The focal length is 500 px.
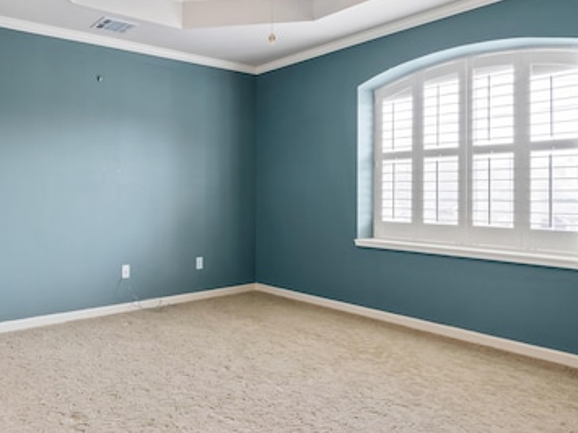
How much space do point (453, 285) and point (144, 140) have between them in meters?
2.99

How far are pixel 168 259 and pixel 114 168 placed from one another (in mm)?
1072

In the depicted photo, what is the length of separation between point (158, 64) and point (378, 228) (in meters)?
2.64

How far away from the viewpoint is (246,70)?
553cm

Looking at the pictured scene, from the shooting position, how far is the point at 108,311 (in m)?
4.43

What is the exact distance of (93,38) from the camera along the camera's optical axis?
4209 millimetres

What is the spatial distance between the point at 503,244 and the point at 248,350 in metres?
2.04

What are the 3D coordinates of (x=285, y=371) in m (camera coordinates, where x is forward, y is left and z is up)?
(3.24, 0.04, -0.98)

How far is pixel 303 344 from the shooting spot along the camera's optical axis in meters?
3.82

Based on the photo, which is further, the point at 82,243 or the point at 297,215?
the point at 297,215

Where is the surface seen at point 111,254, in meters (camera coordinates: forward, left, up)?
(4.47, 1.65, -0.35)

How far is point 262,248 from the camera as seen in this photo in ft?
18.6

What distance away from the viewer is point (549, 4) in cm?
356

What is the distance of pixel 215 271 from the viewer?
211 inches

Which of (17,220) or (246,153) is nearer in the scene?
(17,220)

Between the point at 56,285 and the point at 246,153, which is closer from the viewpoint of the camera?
the point at 56,285

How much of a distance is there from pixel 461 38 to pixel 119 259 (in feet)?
11.2

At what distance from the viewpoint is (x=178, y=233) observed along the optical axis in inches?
197

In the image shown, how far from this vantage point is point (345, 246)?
4.84 m

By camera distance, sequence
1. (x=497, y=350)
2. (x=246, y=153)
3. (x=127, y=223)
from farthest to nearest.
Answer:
(x=246, y=153)
(x=127, y=223)
(x=497, y=350)

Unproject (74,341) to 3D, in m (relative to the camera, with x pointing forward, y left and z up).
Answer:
(3.63, 1.62, -0.94)

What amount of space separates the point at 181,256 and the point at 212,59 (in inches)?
82.4

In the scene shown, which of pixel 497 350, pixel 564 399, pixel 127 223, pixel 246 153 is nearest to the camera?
pixel 564 399
